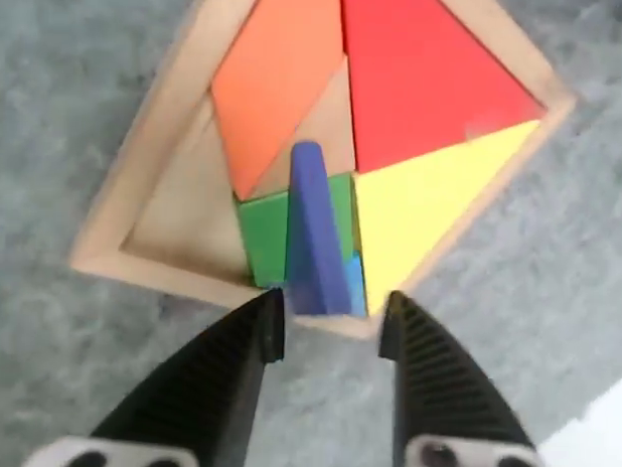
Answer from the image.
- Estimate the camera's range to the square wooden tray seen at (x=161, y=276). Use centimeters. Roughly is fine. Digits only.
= 14
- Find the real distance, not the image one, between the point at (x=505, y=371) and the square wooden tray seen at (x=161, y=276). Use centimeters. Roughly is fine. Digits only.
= 26
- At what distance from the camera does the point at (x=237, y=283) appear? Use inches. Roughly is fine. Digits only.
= 6
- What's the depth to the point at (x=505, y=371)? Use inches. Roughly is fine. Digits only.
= 12
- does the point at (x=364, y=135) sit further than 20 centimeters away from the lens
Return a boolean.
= False
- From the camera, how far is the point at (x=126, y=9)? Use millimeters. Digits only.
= 102
